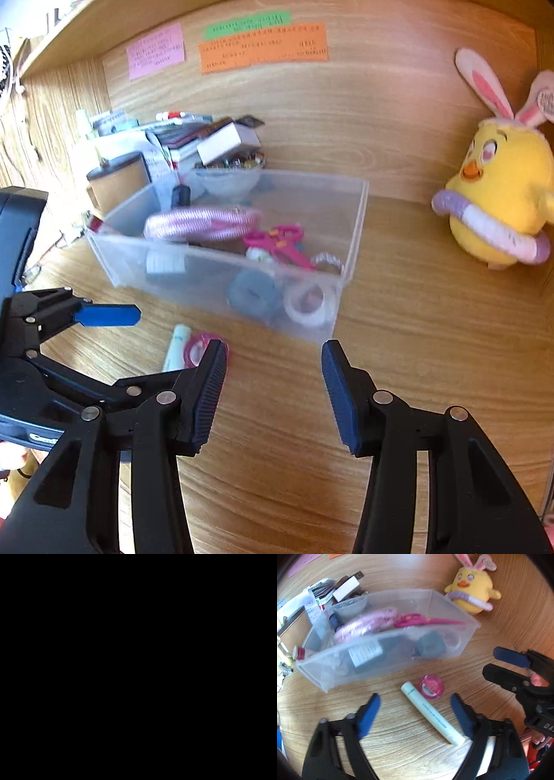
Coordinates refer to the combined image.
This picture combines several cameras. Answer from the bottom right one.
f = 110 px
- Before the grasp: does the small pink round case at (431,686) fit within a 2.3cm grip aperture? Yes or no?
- No
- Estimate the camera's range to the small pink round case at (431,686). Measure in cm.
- 13.9cm, roughly.
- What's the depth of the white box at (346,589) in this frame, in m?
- I'd say 0.169m.
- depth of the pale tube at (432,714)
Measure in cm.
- About 11.3cm.
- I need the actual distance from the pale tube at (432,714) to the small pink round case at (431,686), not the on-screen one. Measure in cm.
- Somewhere around 3.8cm.
